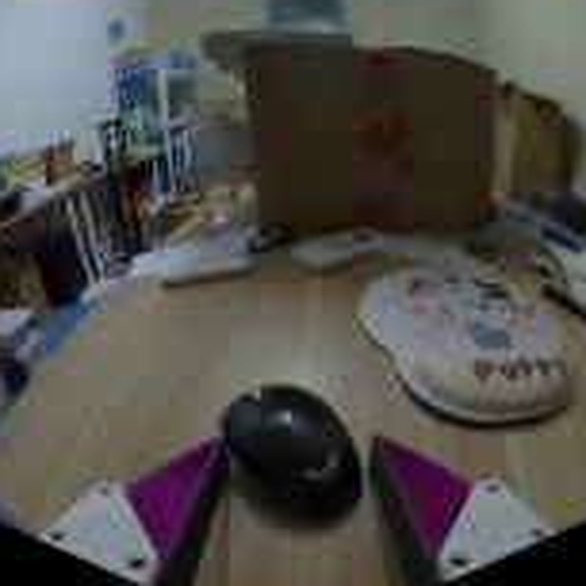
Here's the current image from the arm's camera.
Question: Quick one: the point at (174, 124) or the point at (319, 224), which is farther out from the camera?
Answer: The point at (174, 124)

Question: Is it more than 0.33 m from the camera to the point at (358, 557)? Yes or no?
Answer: No

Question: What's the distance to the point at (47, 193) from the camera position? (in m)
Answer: About 1.7 m

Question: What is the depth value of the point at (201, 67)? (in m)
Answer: About 3.2 m

